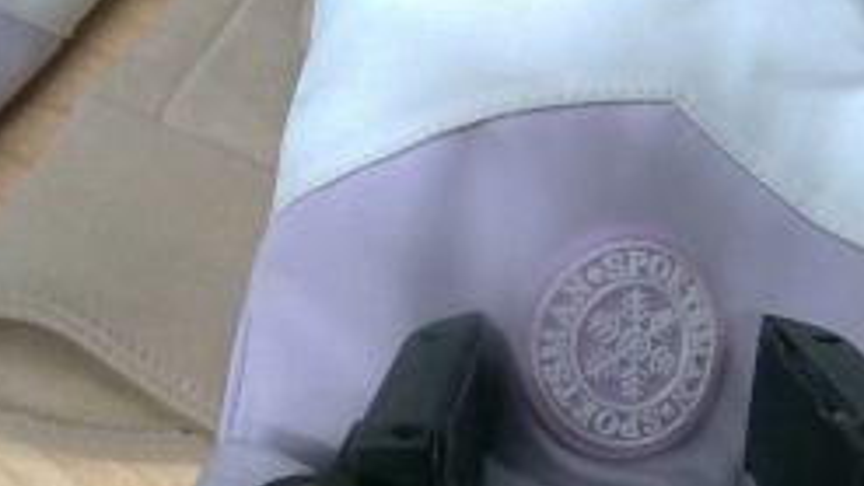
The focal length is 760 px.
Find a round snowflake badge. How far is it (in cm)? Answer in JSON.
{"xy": [627, 347], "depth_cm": 9.2}
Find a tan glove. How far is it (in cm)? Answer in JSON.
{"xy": [68, 256], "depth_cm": 13.6}
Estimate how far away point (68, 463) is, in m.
0.127
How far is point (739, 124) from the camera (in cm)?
9.4
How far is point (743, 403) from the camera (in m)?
0.094
